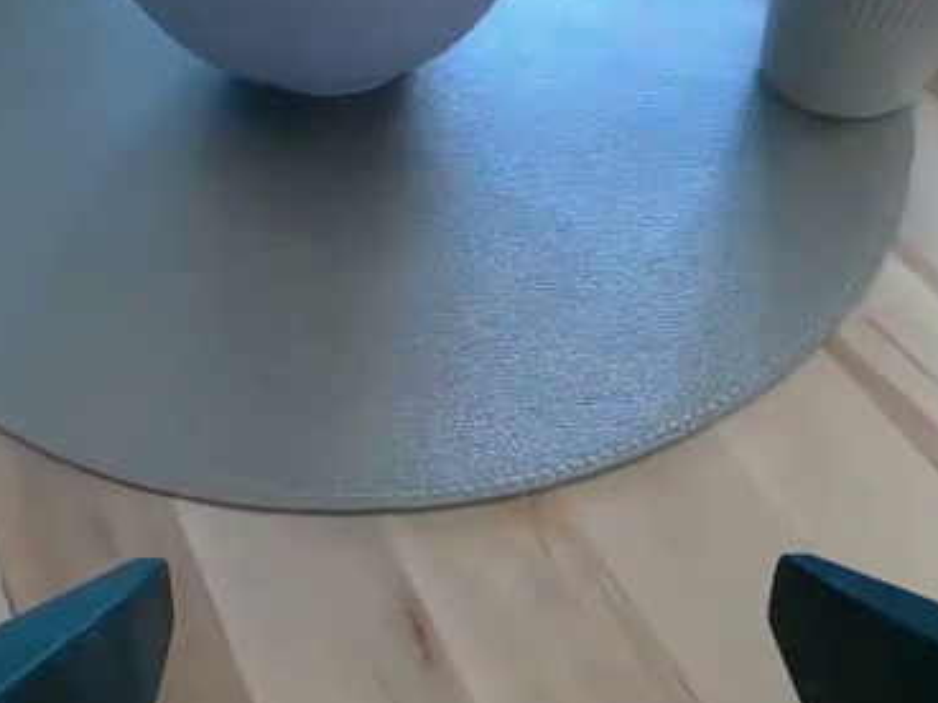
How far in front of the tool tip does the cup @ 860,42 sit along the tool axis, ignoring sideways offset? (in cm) 17 centimetres
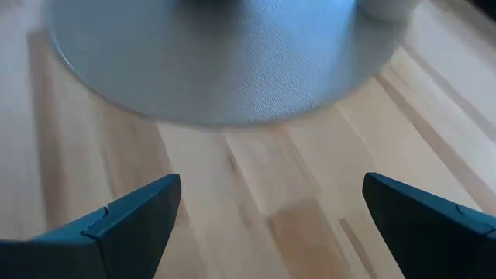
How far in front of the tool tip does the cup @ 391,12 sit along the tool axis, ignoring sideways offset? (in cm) 16 centimetres
